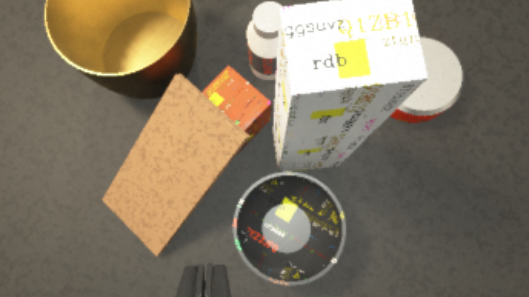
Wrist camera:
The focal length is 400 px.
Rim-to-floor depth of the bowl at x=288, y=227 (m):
0.05
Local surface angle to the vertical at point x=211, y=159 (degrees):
58
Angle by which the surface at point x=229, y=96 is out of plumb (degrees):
90
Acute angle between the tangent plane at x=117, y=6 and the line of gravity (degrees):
13
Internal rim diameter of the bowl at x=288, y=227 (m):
0.10
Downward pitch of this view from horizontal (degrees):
78
